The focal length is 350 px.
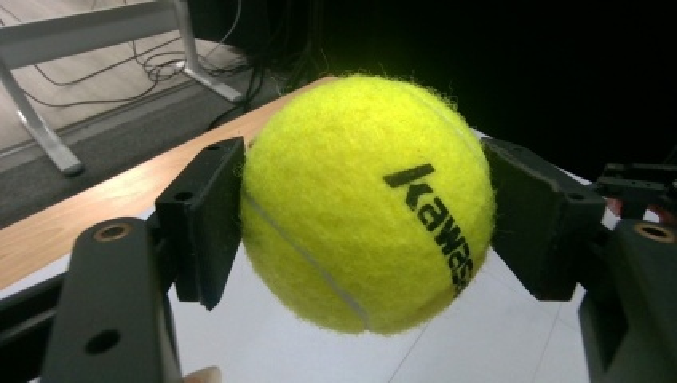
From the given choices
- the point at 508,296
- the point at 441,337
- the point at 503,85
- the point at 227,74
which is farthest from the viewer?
the point at 227,74

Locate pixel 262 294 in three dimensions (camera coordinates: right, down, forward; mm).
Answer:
(-70, 95, 322)

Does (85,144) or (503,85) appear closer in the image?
(503,85)

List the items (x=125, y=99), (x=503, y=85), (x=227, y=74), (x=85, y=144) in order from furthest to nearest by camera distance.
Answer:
(x=227, y=74) → (x=125, y=99) → (x=85, y=144) → (x=503, y=85)

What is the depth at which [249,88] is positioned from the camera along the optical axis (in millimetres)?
1878

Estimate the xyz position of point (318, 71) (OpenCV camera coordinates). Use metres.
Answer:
(-0.089, -0.546, 1.565)

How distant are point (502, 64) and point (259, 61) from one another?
1435 mm

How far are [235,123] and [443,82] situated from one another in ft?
3.02

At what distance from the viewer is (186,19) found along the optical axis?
5.726 ft

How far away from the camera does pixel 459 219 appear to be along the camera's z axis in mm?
65

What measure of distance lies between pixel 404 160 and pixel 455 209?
0.01m

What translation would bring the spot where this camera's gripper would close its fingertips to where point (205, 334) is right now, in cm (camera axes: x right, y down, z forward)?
(-11.7, 12.5, 18.2)

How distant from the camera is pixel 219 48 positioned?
2.24 metres

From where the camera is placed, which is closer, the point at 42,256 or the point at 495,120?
the point at 42,256

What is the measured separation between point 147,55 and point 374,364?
237.3 centimetres

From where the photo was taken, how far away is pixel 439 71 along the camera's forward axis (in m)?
1.23

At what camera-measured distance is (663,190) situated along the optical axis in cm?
31.3

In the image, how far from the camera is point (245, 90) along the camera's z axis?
188.8 centimetres

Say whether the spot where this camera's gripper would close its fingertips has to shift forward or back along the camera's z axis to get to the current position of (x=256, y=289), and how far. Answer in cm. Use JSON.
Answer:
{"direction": "forward", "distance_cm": 21.7}

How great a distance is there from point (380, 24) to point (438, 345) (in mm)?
1322

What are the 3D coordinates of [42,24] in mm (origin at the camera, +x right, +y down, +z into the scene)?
(-1150, -650, 1340)

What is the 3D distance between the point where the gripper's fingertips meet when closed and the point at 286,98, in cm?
54.1

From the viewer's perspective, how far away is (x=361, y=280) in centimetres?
6.4

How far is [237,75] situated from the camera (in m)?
2.00

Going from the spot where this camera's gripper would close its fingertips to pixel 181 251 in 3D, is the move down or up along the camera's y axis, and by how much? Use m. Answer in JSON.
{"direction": "down", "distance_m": 0.018}

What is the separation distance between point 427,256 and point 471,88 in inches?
48.10

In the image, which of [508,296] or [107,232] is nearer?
[107,232]
